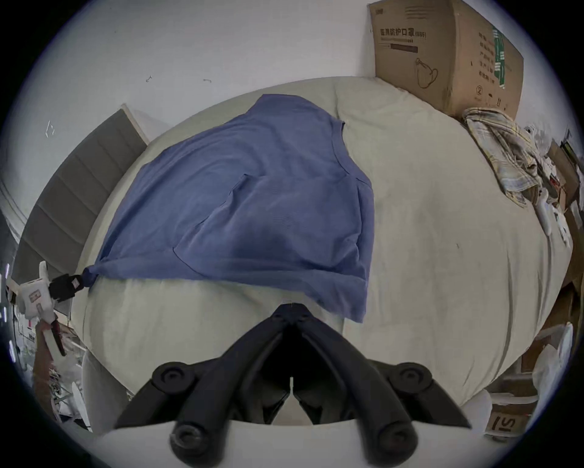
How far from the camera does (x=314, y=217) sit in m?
0.182

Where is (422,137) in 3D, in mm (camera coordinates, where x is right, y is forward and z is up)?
(260, 243, 193)

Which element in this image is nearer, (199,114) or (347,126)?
(347,126)

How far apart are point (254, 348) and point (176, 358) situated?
17.3cm

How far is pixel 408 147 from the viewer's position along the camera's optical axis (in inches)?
9.02

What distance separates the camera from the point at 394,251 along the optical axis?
14.9cm

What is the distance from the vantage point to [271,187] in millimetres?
213

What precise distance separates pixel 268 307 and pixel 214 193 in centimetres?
18.8

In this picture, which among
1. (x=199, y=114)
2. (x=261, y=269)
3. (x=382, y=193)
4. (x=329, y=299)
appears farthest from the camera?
(x=199, y=114)

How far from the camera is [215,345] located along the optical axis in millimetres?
143

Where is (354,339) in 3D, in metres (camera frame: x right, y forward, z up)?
(0.051, 0.118, -0.086)

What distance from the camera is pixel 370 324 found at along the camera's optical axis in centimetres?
12.1

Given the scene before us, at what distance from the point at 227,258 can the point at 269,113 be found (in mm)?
400

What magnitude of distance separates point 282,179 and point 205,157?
21.9cm

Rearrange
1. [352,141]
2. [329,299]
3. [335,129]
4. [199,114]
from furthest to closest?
[199,114] > [335,129] > [352,141] > [329,299]

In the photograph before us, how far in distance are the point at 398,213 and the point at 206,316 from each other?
0.239m

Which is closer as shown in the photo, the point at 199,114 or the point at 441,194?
the point at 441,194

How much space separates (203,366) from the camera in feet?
0.166

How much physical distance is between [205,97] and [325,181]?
3.342 ft

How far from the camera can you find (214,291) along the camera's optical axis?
171 mm

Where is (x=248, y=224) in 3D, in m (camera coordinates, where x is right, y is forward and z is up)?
(-0.048, 0.187, 0.011)

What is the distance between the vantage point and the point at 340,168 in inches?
8.61

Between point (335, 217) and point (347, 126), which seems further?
point (347, 126)
